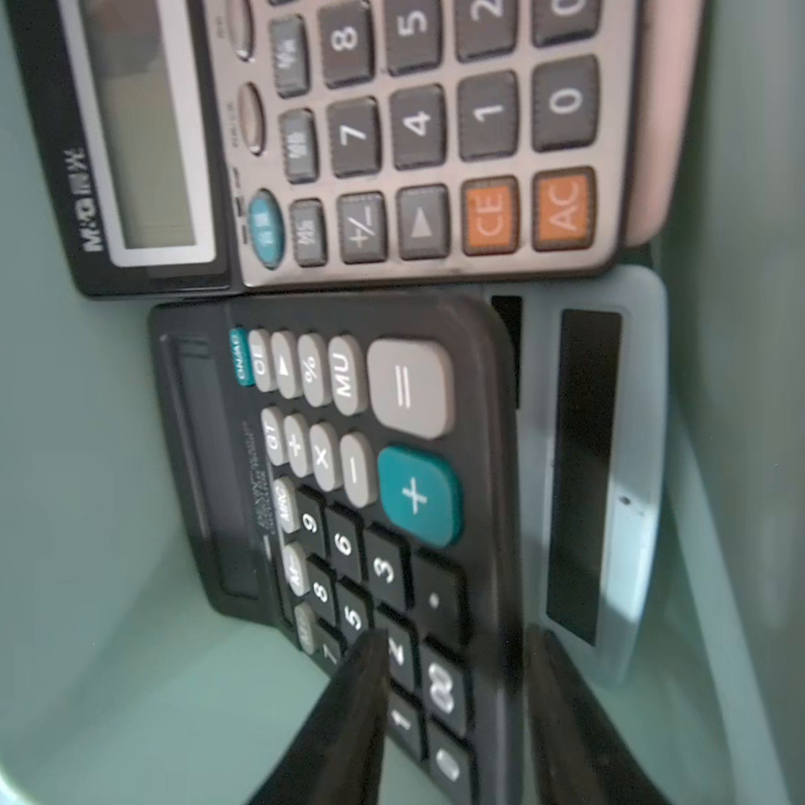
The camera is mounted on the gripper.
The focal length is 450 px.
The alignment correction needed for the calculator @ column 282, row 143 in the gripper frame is 4.9 cm left and 9.1 cm up.
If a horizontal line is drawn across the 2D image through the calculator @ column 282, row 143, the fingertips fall below it.
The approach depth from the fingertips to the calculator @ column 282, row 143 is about 7.4 cm.
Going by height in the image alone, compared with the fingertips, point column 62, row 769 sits lower.
